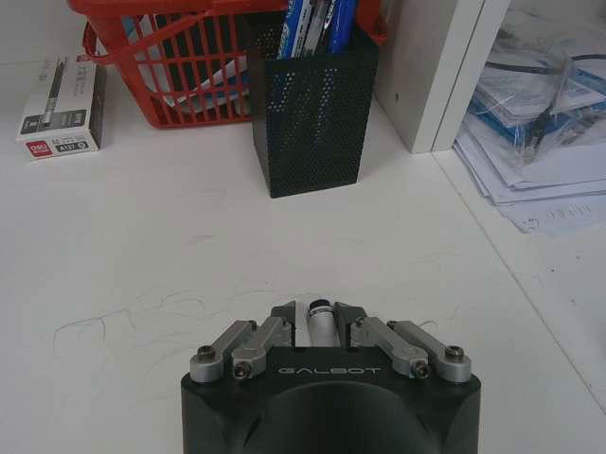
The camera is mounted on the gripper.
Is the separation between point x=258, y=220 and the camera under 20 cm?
no
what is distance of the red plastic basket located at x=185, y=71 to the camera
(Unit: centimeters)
roughly 29.4 cm
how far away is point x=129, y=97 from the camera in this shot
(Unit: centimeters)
roughly 37.7 cm
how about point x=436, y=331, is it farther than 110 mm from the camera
yes
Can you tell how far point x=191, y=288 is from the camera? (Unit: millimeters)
roughly 239 mm
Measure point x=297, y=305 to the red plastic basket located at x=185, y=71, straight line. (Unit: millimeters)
roughly 206 mm
